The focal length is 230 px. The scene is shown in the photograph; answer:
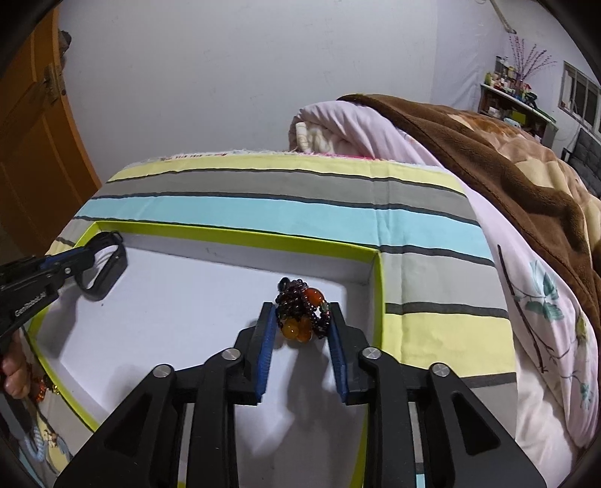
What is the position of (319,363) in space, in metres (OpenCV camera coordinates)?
(0.012, 0.063, 0.119)

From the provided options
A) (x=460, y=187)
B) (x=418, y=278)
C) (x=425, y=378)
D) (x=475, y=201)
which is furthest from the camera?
(x=475, y=201)

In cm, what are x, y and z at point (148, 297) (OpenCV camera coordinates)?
(-11.8, 3.6, 15.2)

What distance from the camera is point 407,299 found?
140mm

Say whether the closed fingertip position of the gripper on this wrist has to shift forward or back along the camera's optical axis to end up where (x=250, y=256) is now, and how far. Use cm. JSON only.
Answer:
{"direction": "forward", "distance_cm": 2.9}

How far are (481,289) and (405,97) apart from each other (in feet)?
5.069

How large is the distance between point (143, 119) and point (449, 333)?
4.418 ft

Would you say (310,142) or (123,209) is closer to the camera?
(123,209)

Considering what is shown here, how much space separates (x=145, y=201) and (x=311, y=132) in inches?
16.08

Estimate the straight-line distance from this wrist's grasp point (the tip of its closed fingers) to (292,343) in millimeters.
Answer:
18

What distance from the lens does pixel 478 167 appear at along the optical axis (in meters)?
0.335

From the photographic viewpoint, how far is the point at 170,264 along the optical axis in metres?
0.172

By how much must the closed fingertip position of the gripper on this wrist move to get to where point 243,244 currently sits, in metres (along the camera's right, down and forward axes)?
(-0.038, -0.041, 0.024)

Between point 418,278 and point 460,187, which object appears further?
point 460,187

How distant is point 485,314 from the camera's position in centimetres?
12.3

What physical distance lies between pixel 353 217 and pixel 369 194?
41 millimetres

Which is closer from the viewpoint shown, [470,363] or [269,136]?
[470,363]

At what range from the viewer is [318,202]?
21.5cm

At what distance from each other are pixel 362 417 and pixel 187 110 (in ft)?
4.158

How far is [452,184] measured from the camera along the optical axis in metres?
0.228

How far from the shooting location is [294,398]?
107 mm

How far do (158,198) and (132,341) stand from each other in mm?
187

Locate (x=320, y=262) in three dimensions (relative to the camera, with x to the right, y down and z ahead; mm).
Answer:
(14, 7, 147)

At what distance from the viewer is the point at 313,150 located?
0.493 m

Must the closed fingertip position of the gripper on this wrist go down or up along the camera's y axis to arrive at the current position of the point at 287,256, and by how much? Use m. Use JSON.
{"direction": "up", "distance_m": 0.034}

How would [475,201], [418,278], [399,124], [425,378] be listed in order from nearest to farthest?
1. [425,378]
2. [418,278]
3. [475,201]
4. [399,124]

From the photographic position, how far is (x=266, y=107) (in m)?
1.014
